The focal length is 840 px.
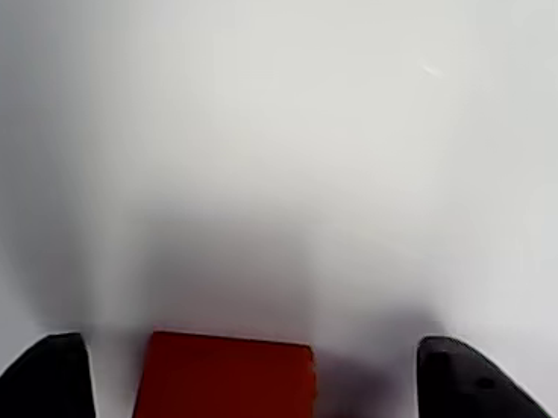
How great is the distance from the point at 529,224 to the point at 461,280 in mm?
11

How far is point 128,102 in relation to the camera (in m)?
0.098

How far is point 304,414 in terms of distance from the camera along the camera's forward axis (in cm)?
9.6

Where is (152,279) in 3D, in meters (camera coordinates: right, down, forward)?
(-0.016, 0.009, 0.105)

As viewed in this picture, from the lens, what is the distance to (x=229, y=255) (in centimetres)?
10.3

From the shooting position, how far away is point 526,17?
3.68 inches

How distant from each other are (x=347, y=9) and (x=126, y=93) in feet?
0.092

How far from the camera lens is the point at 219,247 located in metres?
0.103

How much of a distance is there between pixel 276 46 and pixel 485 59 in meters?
0.025

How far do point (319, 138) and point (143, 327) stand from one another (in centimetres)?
3.4

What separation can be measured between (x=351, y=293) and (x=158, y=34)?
0.040 m

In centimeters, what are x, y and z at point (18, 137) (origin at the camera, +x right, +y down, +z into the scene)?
(-3.3, -0.9, 9.9)

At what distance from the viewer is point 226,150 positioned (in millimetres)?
99

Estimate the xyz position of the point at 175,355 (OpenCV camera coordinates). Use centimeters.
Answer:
(-1.3, 1.8, 10.4)

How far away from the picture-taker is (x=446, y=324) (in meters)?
0.106

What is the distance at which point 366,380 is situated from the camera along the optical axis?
0.357 ft

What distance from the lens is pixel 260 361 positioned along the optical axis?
0.104 metres

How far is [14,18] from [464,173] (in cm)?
5.8
